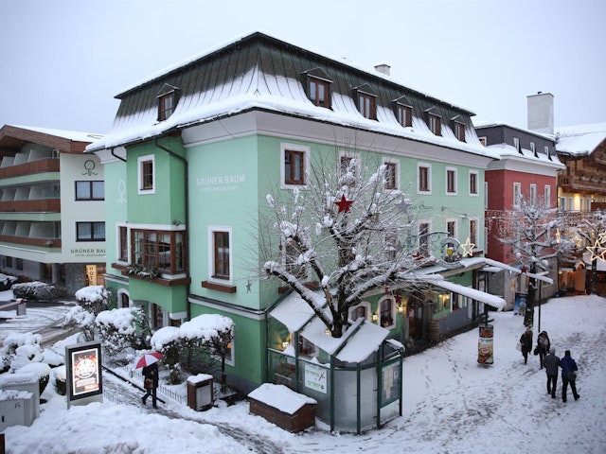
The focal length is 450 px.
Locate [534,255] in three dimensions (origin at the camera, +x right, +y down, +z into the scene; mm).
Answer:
(12197, 1522, 23531)

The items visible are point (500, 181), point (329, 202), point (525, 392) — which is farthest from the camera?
point (500, 181)

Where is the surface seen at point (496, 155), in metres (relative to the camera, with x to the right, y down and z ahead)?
(10.84, -4.00, 25.00)

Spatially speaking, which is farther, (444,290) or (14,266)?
(14,266)

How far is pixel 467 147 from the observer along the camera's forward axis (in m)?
22.9

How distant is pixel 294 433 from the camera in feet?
38.7

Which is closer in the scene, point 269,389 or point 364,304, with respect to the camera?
point 269,389

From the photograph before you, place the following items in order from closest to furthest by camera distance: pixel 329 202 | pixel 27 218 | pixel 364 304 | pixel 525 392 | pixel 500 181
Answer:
pixel 329 202 → pixel 525 392 → pixel 364 304 → pixel 500 181 → pixel 27 218

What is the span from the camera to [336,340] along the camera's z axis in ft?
41.4

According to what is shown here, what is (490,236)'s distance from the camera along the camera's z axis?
94.5 ft

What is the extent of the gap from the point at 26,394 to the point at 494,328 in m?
20.8

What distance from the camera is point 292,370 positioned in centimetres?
1367

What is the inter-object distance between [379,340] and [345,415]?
90.2 inches

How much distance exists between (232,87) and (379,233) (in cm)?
687

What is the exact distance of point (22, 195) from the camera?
38844mm

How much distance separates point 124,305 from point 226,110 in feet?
40.6

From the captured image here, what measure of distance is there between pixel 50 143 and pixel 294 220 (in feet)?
82.7

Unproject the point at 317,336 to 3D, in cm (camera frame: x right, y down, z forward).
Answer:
(43, 319, 1305)

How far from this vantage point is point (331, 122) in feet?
48.4

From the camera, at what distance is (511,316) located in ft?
86.7

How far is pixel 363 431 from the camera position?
40.2 feet

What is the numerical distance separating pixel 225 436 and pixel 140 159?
11.5 meters

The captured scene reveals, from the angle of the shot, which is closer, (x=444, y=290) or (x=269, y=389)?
(x=269, y=389)
